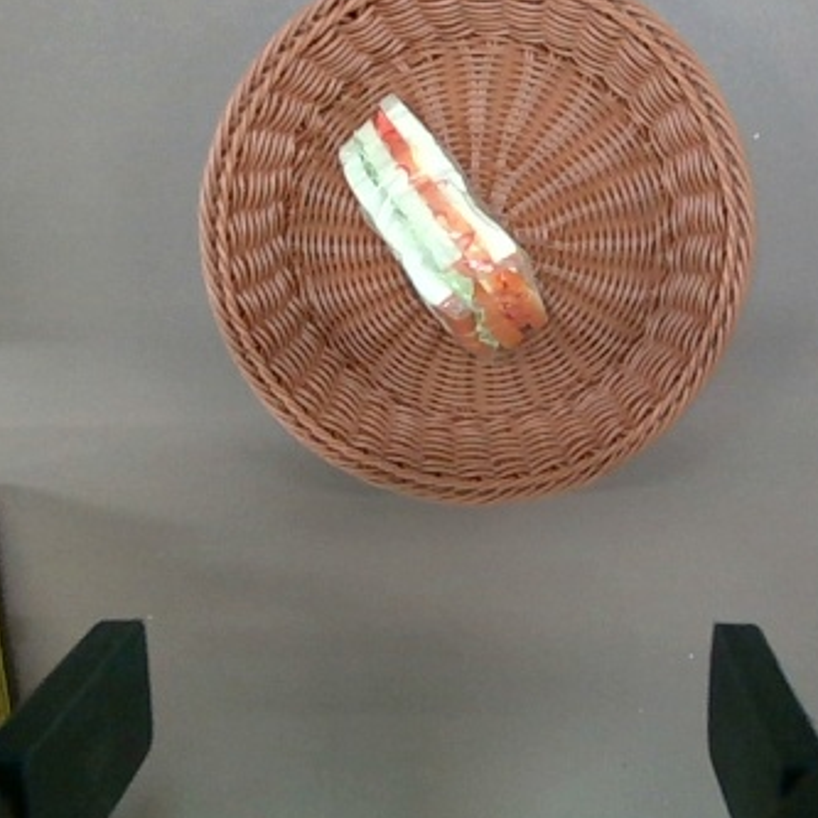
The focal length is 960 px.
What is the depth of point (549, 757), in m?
0.626
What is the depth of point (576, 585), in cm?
60.1
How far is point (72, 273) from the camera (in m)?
0.567
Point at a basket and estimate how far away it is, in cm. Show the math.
Pixel: (305, 347)
Edge pixels: (253, 387), (698, 63)
Size in pixels = √((698 - 253)² + (387 - 63)²) = 550 px
Real size ≈ 29.1 cm
Depth = focal length · real size / size in pixels = 960 · 29.1 / 550 = 50.8 cm
